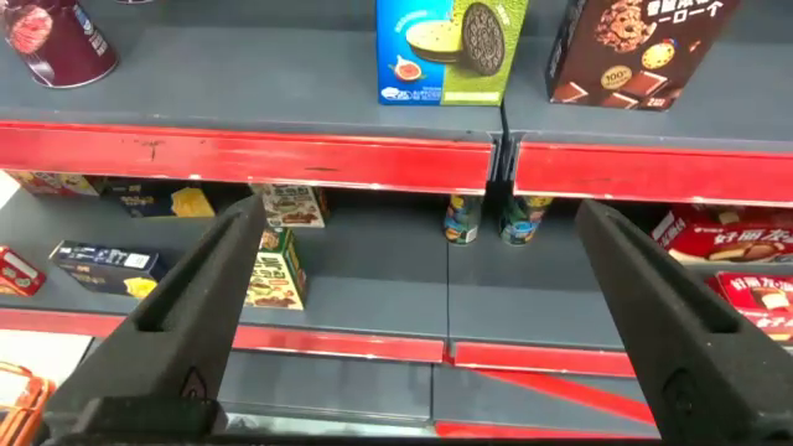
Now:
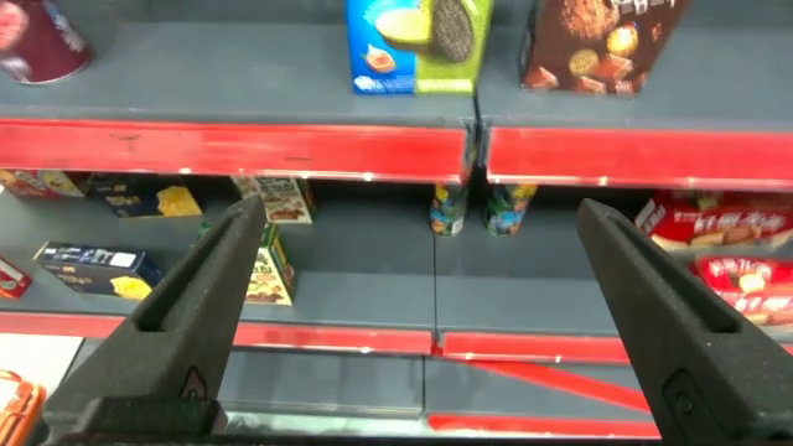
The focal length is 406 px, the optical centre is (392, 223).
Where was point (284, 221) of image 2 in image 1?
[297, 225]
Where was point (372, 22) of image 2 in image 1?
[402, 34]
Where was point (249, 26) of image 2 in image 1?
[272, 32]
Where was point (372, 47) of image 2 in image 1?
[401, 59]
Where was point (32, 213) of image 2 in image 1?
[47, 211]
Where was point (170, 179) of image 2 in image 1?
[185, 181]
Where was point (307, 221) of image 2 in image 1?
[320, 225]
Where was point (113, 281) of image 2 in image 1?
[126, 282]
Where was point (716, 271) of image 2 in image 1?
[738, 289]
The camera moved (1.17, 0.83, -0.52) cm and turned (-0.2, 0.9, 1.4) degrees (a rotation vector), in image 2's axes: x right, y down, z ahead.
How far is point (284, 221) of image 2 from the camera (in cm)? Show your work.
In image 1: (297, 225)
Lens distortion: small
Corrected for the turn = (297, 225) rotated by (0.2, -0.9, -1.4) degrees = (290, 226)
Parallax in x = 290 − 284 = 6 px, too small to triangulate
Depth by eye ≈ 72.7 cm
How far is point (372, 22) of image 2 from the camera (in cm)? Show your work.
In image 1: (402, 34)
Lens distortion: small
Corrected for the turn = (402, 34) rotated by (0.2, -0.9, -1.4) degrees = (391, 32)
Parallax in x = 391 − 372 = 19 px
Pixels from centre = 391 − 392 = -1 px
Depth = (focal length × move right − pixels from centre × move ahead) ÷ parallax = (406 × 1.17 − (-1) × (-0.52)) ÷ 19 = (475.02 − 0.52) ÷ 19 = 474.5 ÷ 19 = 25.0 cm
